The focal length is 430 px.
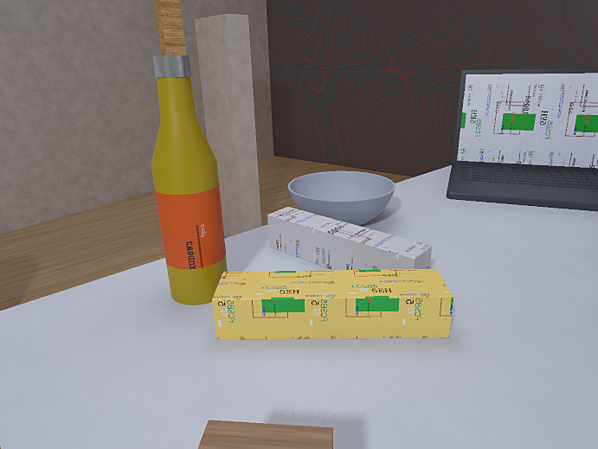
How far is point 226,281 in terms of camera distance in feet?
1.253

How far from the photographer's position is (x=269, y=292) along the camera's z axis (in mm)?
362

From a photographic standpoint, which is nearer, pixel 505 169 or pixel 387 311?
pixel 387 311

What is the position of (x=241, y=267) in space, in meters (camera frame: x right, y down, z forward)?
(-0.067, 0.050, 0.495)

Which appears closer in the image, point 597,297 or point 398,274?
point 398,274

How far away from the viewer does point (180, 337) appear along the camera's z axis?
0.375 metres

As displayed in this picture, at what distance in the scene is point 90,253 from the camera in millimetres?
2262

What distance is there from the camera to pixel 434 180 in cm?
80.8

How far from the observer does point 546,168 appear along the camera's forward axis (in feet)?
2.662

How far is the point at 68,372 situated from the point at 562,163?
85.2 cm

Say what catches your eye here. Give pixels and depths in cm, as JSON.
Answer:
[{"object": "bottle", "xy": [186, 189], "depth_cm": 38.0}, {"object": "laptop", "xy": [549, 138], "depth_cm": 79.6}, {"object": "box", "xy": [343, 243], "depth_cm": 46.0}]

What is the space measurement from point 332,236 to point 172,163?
0.188 meters

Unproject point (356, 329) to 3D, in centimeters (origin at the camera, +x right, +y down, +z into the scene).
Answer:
(4.9, 8.9, 36.3)

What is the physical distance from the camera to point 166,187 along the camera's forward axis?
38.0 centimetres

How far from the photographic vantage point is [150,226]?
261.2cm

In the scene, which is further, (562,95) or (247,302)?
(562,95)

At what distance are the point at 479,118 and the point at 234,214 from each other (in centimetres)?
160.6

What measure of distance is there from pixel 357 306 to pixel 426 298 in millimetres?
56
